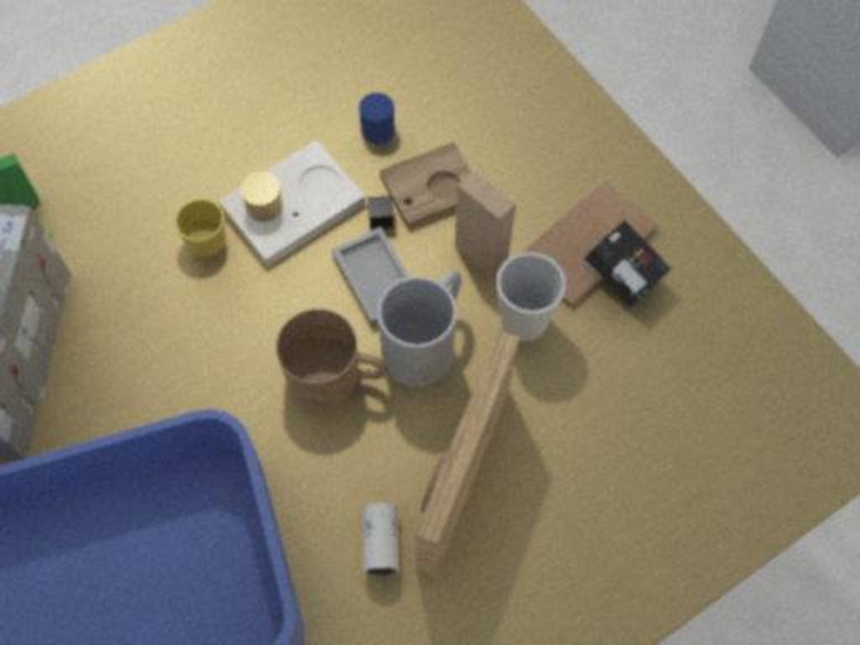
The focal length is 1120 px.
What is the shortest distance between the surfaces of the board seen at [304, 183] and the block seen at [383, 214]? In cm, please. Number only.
0.8
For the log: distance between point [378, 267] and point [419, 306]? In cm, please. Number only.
8.2
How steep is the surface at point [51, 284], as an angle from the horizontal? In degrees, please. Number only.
90
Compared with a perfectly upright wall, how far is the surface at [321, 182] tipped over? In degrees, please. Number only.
90
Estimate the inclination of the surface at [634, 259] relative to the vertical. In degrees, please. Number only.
78
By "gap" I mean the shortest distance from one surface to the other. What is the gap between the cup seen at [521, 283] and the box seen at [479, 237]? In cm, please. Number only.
2.6
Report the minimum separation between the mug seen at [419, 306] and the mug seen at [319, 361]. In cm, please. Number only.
0.5
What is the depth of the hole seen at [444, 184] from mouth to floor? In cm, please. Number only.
0.9
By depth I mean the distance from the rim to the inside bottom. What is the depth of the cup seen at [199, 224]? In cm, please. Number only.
3.5
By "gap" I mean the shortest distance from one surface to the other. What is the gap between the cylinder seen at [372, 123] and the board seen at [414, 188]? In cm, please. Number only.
3.7
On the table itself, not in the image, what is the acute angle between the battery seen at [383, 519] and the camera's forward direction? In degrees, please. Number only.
2
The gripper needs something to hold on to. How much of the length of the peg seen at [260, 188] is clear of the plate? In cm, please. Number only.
3.6
